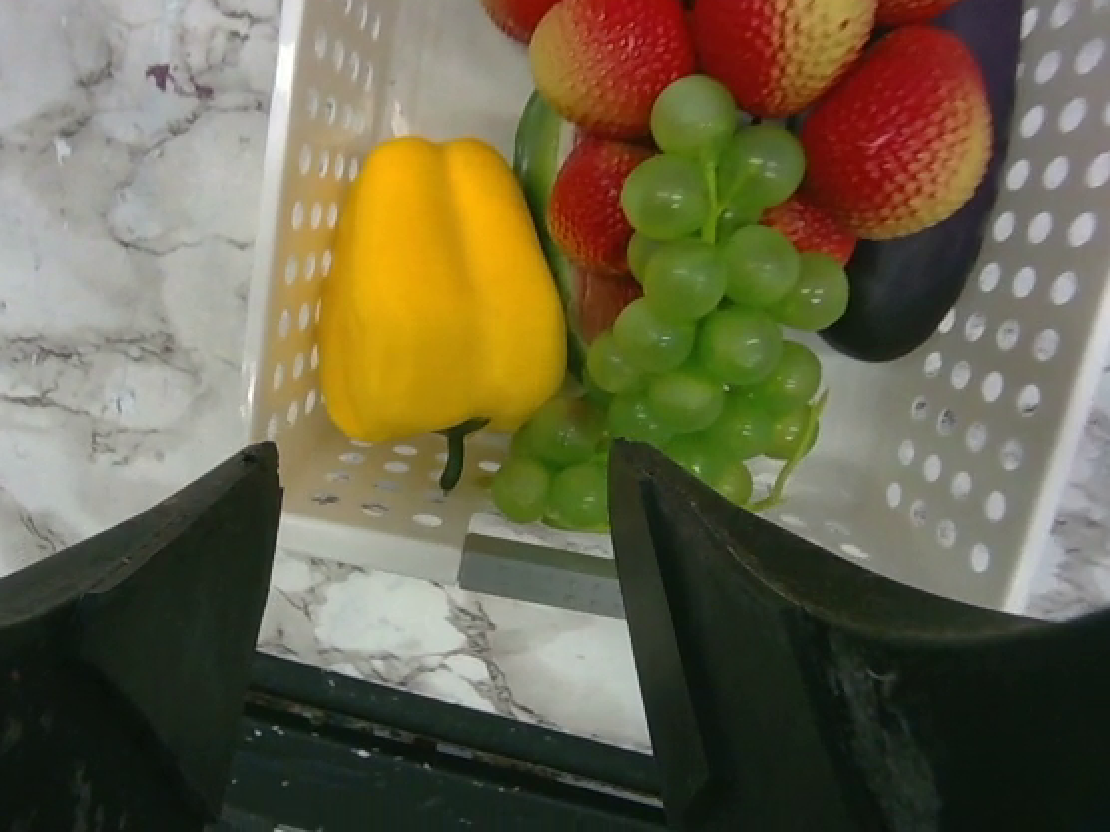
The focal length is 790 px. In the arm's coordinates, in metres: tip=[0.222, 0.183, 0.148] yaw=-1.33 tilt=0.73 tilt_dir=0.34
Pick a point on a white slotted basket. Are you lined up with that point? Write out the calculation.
White slotted basket: at (931, 481)
Spot straight below the gripper: (476, 400)
Gap right in the picture ≈ 0.134 m
Gap up in the picture ≈ -0.032 m
Picture right, in the arm's axes = (cos(yaw), sin(yaw)) = (cos(-1.33), sin(-1.33)) = (0.238, -0.971)
Picture up, in the arm's axes = (-sin(yaw), cos(yaw)) = (0.971, 0.238)
Move = gap right · picture right + gap up · picture up = 0.134 · (0.238, -0.971) + (-0.032) · (0.971, 0.238) = (0.001, -0.138) m
Target = tip + move = (0.222, 0.183) + (0.001, -0.138) = (0.223, 0.045) m
Length of the move = √(0.001² + (-0.138)²) = 0.138 m
Lined up (within 0.02 m)? 0.138 ≥ 0.02, so no
